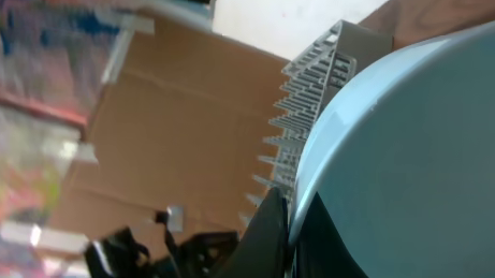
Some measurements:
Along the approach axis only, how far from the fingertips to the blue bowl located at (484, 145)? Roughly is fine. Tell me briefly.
It's 29 millimetres.
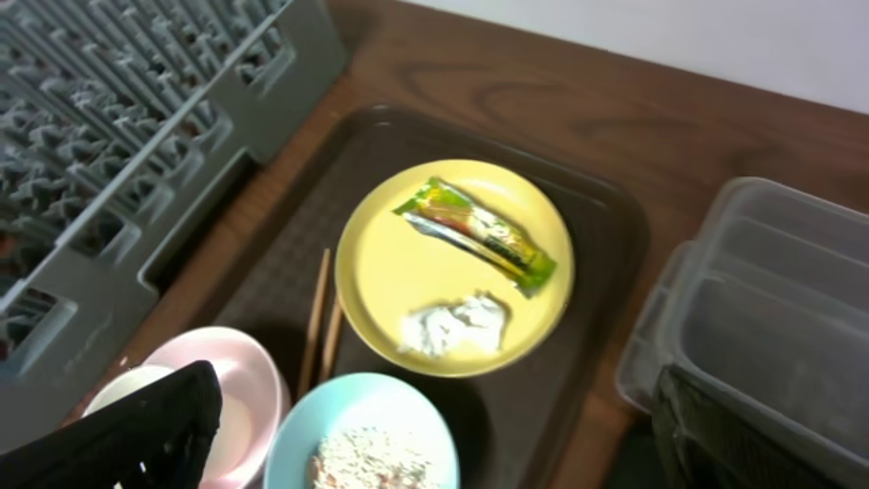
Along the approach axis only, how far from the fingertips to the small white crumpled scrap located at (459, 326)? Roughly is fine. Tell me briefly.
It's 196 millimetres.
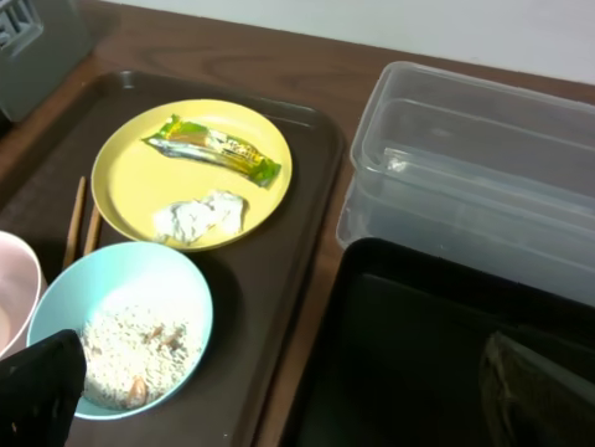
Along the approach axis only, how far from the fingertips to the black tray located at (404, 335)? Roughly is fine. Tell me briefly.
It's 170 millimetres.
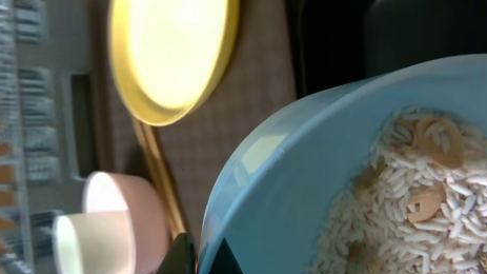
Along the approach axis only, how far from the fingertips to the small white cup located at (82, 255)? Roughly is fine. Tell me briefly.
It's 152 millimetres.
